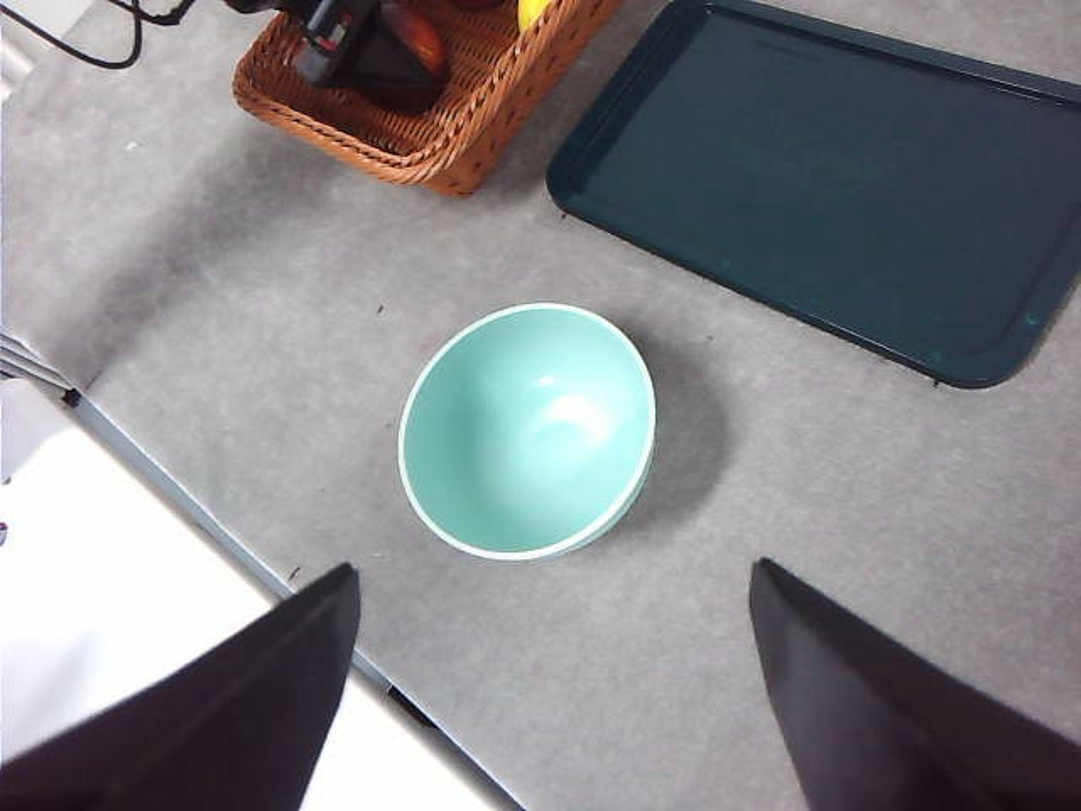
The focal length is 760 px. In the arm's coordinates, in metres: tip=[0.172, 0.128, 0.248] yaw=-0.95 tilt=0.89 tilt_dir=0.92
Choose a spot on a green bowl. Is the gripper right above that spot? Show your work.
Green bowl: pixel (531, 414)
Where the gripper would land: (739, 710)
Gap right in the image ~ -0.090 m
Gap up in the image ~ 0.143 m
Image right, in the arm's axes = (cos(yaw), sin(yaw)) = (cos(-0.95), sin(-0.95)) = (0.582, -0.813)
Image up, in the arm's axes = (-sin(yaw), cos(yaw)) = (0.813, 0.582)
Move = gap right * image right + gap up * image up = -0.090 * (0.582, -0.813) + 0.143 * (0.813, 0.582) = (0.064, 0.156) m
New position = tip + move = (0.172, 0.128) + (0.064, 0.156) = (0.236, 0.284) m
Distance to move = sqrt(0.064**2 + 0.156**2) = 0.169 m
Lined up (within 0.02 m)? 0.169 >= 0.02, so no
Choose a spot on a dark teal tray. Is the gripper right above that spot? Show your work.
Dark teal tray: pixel (880, 186)
Where the gripper would land: (739, 710)
Gap right in the image ~ 0.094 m
Gap up in the image ~ 0.239 m
Image right, in the arm's axes = (cos(yaw), sin(yaw)) = (cos(-0.95), sin(-0.95)) = (0.582, -0.813)
Image up, in the arm's axes = (-sin(yaw), cos(yaw)) = (0.813, 0.582)
Move = gap right * image right + gap up * image up = 0.094 * (0.582, -0.813) + 0.239 * (0.813, 0.582) = (0.249, 0.063) m
New position = tip + move = (0.172, 0.128) + (0.249, 0.063) = (0.421, 0.191) m
Distance to move = sqrt(0.249**2 + 0.063**2) = 0.257 m
Lined up (within 0.02 m)? 0.257 >= 0.02, so no
